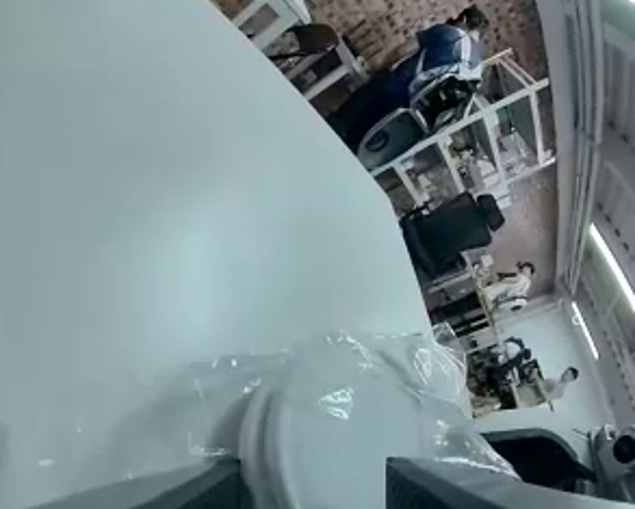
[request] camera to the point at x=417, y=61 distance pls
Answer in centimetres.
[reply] 179.0cm
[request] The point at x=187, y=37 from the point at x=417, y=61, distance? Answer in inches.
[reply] 77.4in
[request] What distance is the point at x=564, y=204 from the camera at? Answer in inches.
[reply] 165.5in
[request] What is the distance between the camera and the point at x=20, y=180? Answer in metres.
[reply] 0.087m
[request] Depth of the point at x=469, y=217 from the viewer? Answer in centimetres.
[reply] 277.1cm
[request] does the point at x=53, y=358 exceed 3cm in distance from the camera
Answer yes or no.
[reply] yes
